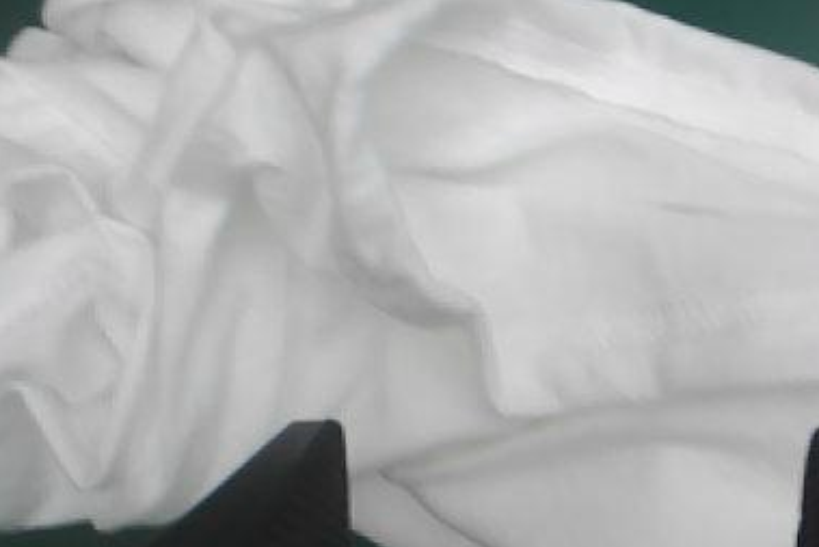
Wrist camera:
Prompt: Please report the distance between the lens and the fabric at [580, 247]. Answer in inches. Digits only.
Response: 8.7

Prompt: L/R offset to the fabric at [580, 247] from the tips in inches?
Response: 0.1 right

